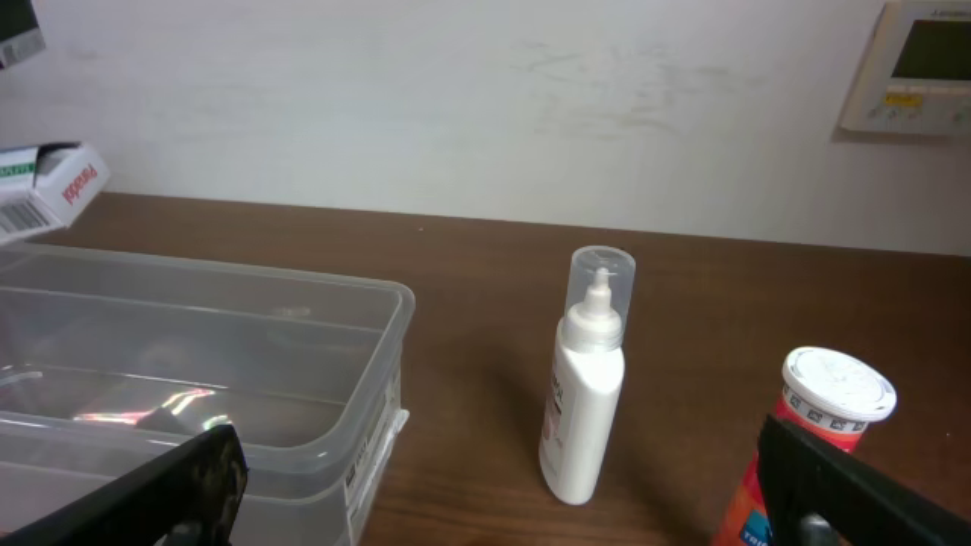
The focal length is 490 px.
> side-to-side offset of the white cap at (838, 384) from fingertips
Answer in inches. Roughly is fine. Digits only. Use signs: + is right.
+5
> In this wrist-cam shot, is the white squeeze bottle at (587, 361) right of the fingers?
Yes
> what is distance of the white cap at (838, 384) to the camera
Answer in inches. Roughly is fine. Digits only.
7
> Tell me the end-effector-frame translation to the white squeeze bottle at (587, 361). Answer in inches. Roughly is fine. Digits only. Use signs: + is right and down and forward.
[+2, +3, +5]
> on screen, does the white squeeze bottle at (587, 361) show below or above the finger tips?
Above
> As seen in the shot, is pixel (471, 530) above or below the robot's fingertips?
Below
